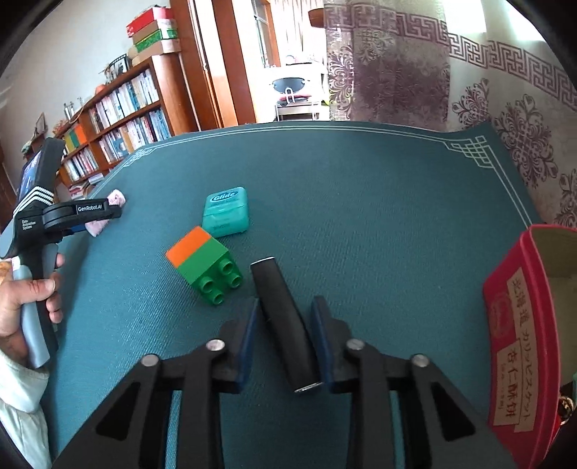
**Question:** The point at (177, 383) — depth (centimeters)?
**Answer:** 6.1 cm

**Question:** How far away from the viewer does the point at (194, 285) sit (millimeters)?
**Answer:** 119 mm

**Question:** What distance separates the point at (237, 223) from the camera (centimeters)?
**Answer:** 16.9 cm

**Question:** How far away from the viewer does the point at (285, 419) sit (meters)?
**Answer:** 0.089 m

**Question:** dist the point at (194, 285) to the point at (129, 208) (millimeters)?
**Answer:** 221 mm

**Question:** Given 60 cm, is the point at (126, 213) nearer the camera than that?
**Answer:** Yep

